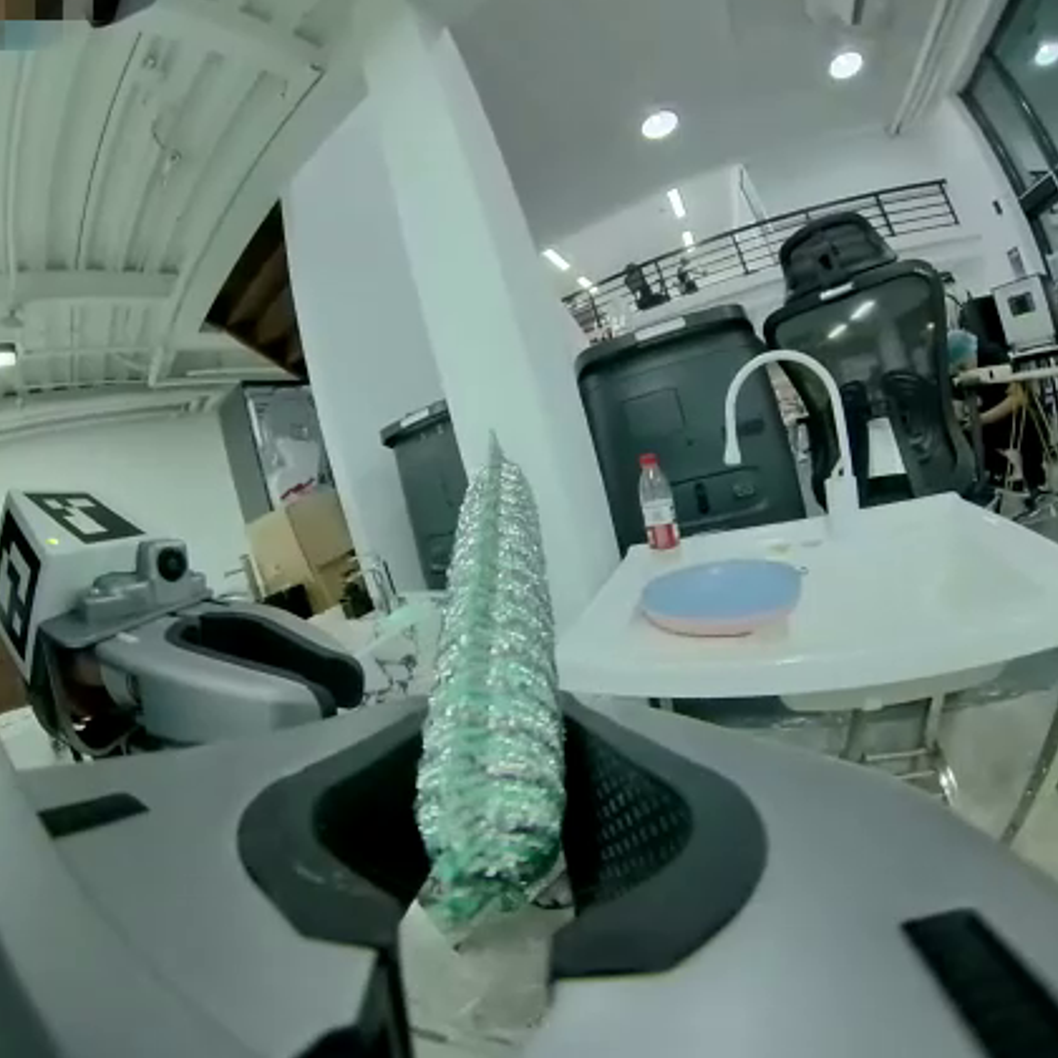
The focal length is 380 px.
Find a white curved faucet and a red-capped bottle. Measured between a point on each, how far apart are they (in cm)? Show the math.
White curved faucet: pixel (845, 494), depth ≈ 54.4 cm
Red-capped bottle: pixel (661, 505), depth ≈ 72.3 cm
Difference in the image plane ≈ 29.5 cm
Depth difference = 72.3 - 54.4 = 17.9 cm
Straight-line distance = √(difference in the image plane² + depth difference²) = √(29.5² + 17.9²) = 34.5 cm
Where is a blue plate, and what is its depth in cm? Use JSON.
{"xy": [719, 595], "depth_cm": 58.3}
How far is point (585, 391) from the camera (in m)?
1.10
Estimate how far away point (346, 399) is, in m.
1.44
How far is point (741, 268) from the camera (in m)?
4.45
